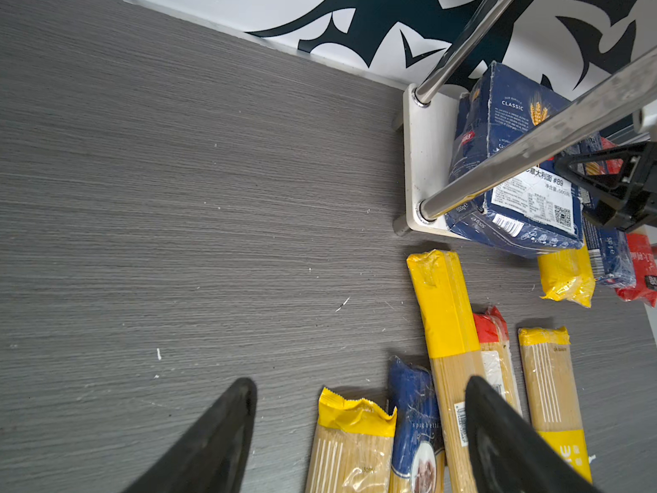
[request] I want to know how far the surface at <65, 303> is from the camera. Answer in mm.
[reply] 277
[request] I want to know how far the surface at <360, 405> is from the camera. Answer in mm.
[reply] 310
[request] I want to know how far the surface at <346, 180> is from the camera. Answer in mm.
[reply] 388
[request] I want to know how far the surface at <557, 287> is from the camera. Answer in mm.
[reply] 355
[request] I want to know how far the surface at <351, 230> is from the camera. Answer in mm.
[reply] 374
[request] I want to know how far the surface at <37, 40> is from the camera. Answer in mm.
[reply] 317
